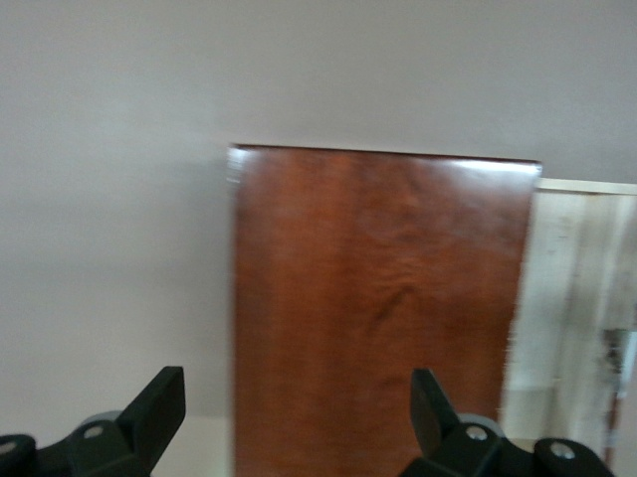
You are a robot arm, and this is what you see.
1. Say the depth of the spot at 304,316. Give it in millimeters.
Its depth is about 348 mm.
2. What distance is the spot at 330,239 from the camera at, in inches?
I'd say 13.2 in.
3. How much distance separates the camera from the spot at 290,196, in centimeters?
Maybe 32.9 cm.
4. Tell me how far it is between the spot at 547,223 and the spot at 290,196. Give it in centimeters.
40.6 cm or so.
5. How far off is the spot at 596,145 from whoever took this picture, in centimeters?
It's 52.2 cm away.
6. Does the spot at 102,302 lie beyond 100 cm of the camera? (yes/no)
no
